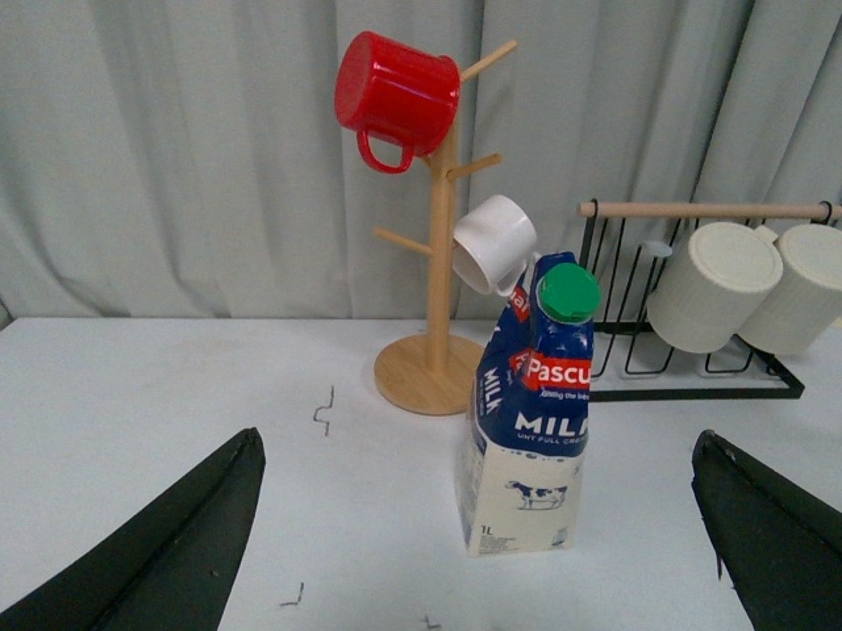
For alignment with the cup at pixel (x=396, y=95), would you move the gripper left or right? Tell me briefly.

Left for the cup at pixel (x=396, y=95).

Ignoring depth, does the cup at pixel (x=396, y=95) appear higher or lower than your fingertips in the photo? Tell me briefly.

In the photo, the cup at pixel (x=396, y=95) appears higher than the fingertips.

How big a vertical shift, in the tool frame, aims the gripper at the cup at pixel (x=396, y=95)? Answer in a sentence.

Go 2.6 cm up.

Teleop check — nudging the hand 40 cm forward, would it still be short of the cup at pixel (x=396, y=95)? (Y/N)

N.

